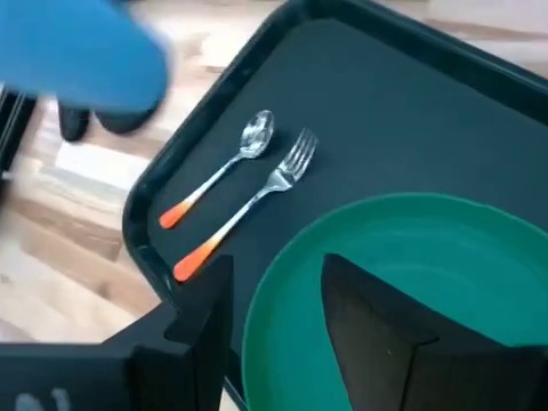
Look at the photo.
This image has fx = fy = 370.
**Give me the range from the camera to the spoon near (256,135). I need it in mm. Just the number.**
377

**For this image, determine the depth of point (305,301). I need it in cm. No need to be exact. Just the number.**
32

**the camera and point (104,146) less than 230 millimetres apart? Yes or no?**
No.

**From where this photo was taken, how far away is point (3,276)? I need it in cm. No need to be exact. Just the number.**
51

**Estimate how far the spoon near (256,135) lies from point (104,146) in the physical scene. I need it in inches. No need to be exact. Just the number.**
9

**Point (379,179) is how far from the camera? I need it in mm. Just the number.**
335

